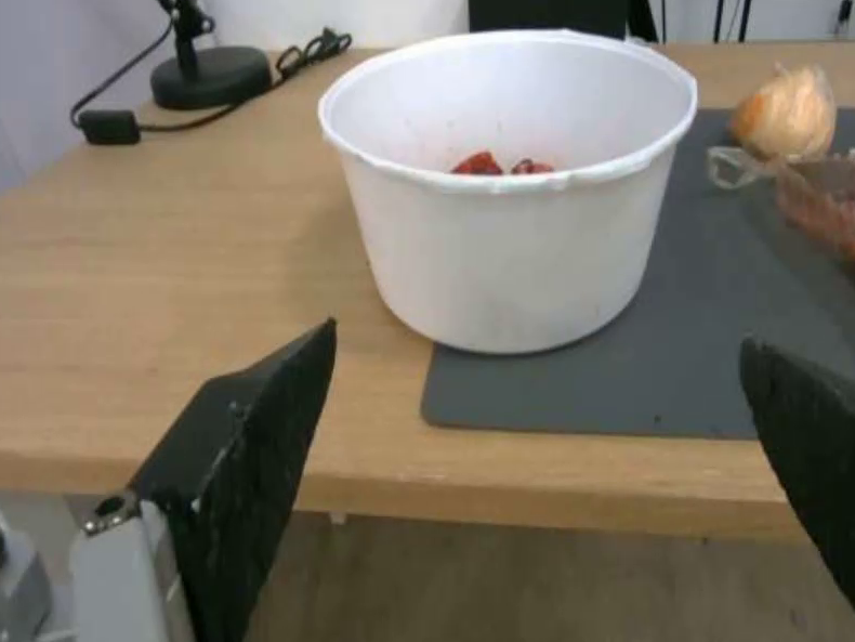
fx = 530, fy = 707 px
How broad is the white bowl, in cm? Tell me briefly.
Answer: Just about 17.2 cm.
What depth does the camera see the white bowl at, in cm? Answer in a sentence.
Answer: Its depth is about 26.8 cm.
